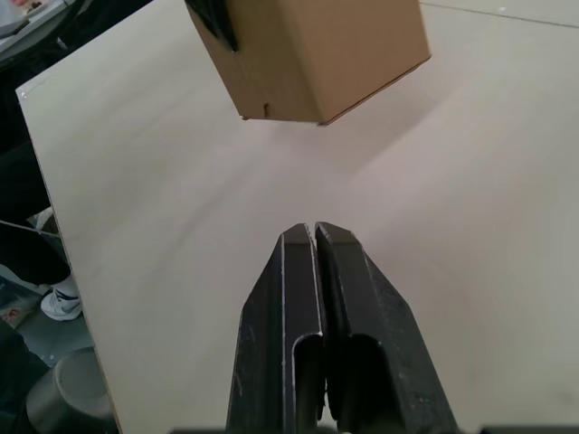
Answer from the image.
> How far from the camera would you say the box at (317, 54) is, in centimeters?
About 13.6cm
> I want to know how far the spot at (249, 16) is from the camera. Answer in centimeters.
About 14.8cm
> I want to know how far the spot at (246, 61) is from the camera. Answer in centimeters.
About 17.4cm
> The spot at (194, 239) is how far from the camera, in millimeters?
About 248mm
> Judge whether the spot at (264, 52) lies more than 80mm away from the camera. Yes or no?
Yes
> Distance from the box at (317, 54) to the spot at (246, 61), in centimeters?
About 5.2cm
